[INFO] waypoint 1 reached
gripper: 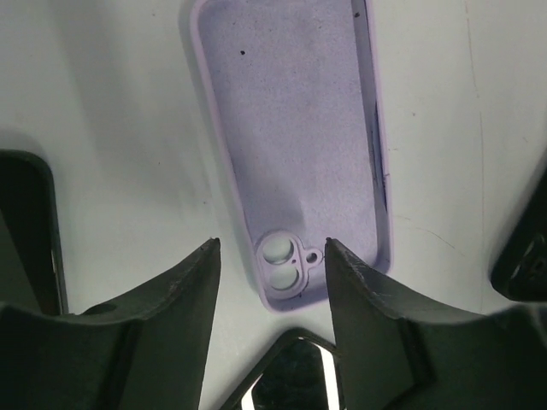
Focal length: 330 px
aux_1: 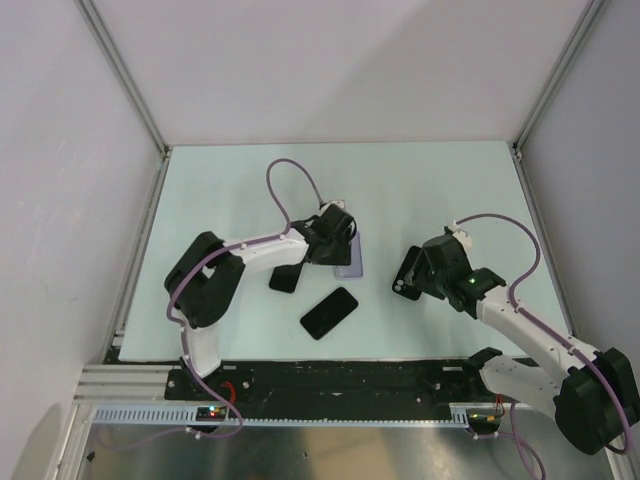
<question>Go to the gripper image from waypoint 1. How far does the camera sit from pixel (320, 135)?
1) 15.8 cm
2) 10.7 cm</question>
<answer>1</answer>
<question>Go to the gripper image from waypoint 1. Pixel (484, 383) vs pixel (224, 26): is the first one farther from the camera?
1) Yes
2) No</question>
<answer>2</answer>
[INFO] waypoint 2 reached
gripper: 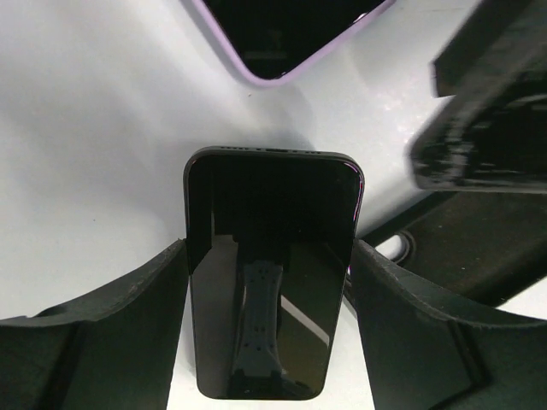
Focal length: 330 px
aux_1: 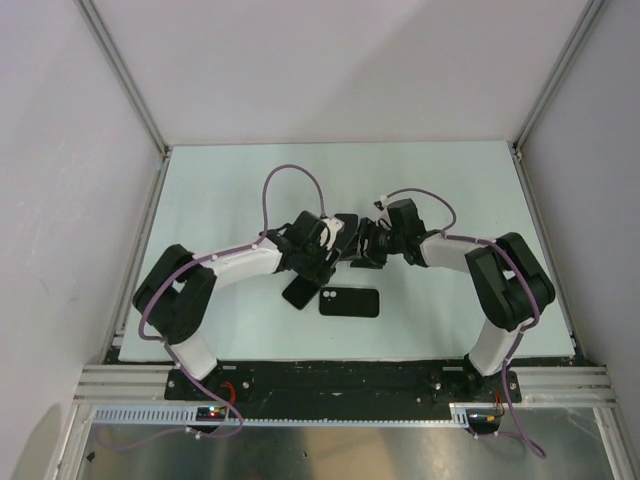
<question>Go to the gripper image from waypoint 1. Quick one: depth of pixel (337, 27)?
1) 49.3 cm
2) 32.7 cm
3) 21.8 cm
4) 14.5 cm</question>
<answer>4</answer>
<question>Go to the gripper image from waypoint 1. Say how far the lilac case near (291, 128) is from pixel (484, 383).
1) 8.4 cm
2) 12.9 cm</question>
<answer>2</answer>
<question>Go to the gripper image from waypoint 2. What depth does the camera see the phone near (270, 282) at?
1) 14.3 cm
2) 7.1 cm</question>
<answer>1</answer>
